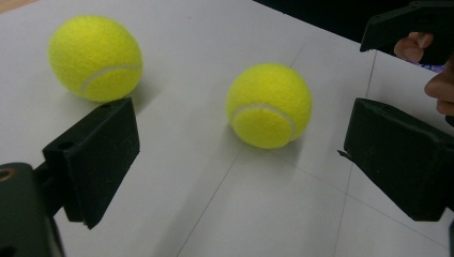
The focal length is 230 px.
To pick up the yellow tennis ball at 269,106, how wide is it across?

The real width of the yellow tennis ball at 269,106 is roughly 0.062m.

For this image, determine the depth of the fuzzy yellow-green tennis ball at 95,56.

The fuzzy yellow-green tennis ball at 95,56 is at a depth of 0.160m.

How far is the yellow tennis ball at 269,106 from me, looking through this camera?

The distance from the camera to the yellow tennis ball at 269,106 is 0.156m.

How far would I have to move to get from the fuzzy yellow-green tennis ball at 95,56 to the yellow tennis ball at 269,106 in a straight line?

A string stretched from the fuzzy yellow-green tennis ball at 95,56 to the yellow tennis ball at 269,106 would measure 0.125m.

